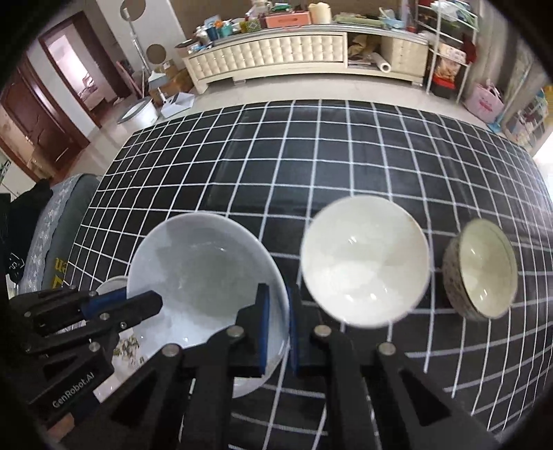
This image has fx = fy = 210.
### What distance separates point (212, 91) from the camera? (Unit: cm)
125.3 cm.

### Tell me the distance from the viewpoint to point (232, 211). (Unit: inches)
9.9 in.

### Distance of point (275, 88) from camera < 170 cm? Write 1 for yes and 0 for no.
1

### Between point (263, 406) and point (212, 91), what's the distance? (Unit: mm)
1710 mm.

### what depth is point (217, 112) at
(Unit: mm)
364 mm.

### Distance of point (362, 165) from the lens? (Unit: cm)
24.8 cm.

